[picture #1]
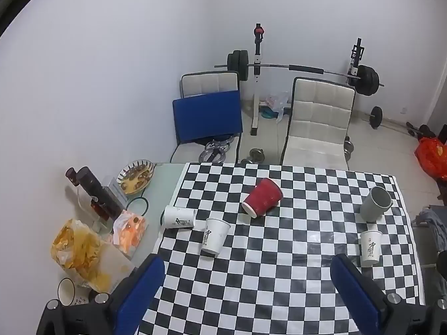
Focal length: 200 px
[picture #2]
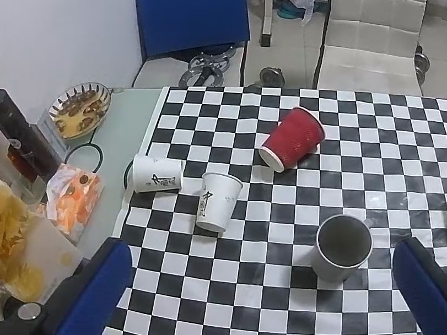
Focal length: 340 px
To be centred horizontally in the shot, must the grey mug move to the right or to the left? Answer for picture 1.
Left

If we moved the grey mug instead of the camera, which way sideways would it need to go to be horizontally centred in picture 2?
Left

